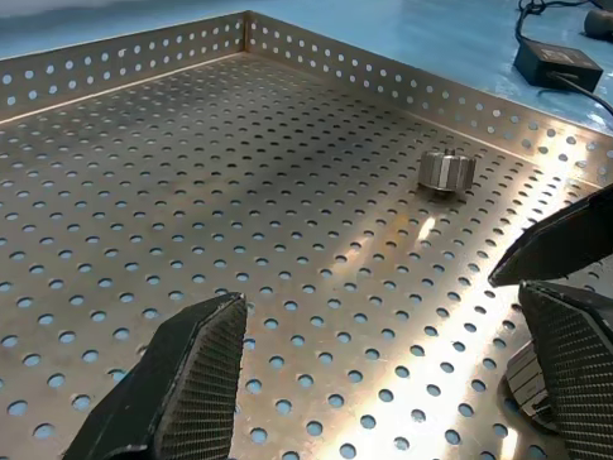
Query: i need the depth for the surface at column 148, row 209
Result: 28.5 centimeters
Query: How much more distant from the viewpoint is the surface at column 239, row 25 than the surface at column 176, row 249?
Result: 23.0 centimeters
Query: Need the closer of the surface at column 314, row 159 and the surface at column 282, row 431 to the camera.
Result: The surface at column 282, row 431
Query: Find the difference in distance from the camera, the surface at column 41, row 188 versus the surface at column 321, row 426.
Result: 9.8 centimeters
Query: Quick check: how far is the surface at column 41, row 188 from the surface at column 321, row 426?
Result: 20.8 centimeters
